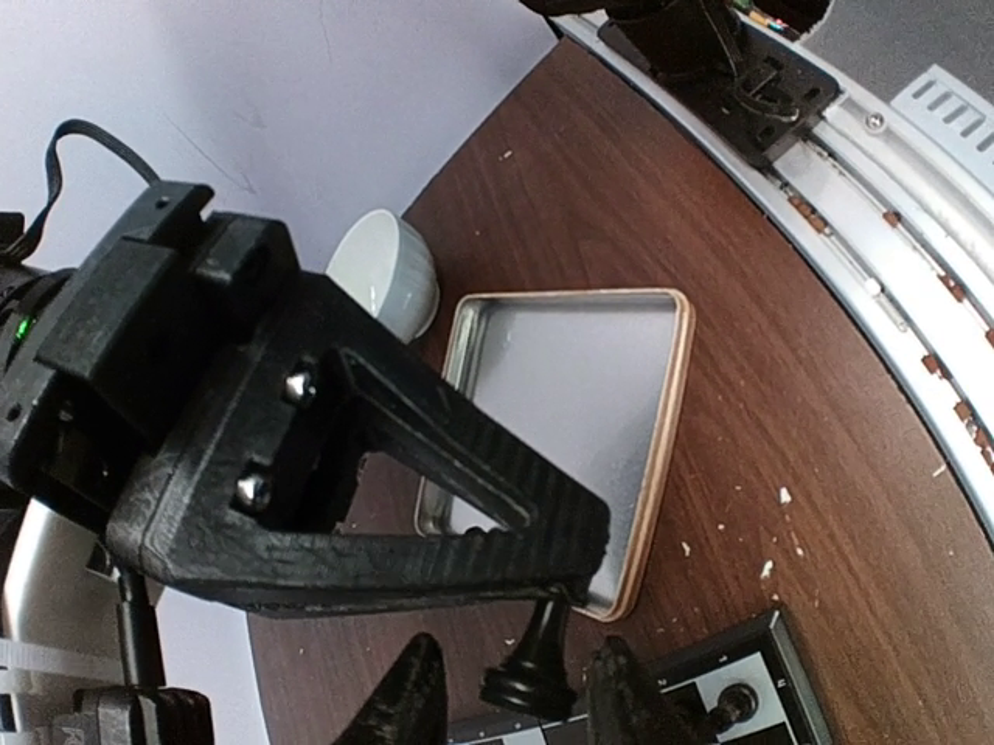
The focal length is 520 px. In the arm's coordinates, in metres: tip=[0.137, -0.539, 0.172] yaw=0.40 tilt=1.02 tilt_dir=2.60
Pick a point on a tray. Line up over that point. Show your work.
Tray: at (578, 371)
Going straight down, the gripper lands at: (516, 659)
Gap right in the image ≈ -0.093 m (measured in the arm's xy plane; from this camera angle, the point appears right of the landing spot)
Gap up in the image ≈ 0.125 m
Image right, in the arm's axes = (cos(yaw), sin(yaw)) = (cos(0.40), sin(0.40)) = (0.921, 0.389)
Image up, in the arm's axes = (-sin(yaw), cos(yaw)) = (-0.389, 0.921)
Move = gap right * image right + gap up * image up = -0.093 * (0.921, 0.389) + 0.125 * (-0.389, 0.921) = (-0.134, 0.079) m
New position = tip + move = (0.137, -0.539) + (-0.134, 0.079) = (0.003, -0.460) m
Length of the move = sqrt((-0.134)^2 + 0.079^2) = 0.156 m
Lined up already (within 0.02 m)? 0.156 >= 0.02, so no
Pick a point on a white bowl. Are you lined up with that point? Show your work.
White bowl: at (406, 303)
Going straight down, the gripper lands at: (516, 659)
Gap right in the image ≈ -0.199 m
Gap up in the image ≈ 0.190 m
Image right, in the arm's axes = (cos(yaw), sin(yaw)) = (cos(0.40), sin(0.40)) = (0.921, 0.389)
Image up, in the arm's axes = (-sin(yaw), cos(yaw)) = (-0.389, 0.921)
Move = gap right * image right + gap up * image up = -0.199 * (0.921, 0.389) + 0.190 * (-0.389, 0.921) = (-0.257, 0.098) m
New position = tip + move = (0.137, -0.539) + (-0.257, 0.098) = (-0.120, -0.441) m
Length of the move = sqrt((-0.257)^2 + 0.098^2) = 0.275 m
Lined up (within 0.02 m)? 0.275 >= 0.02, so no
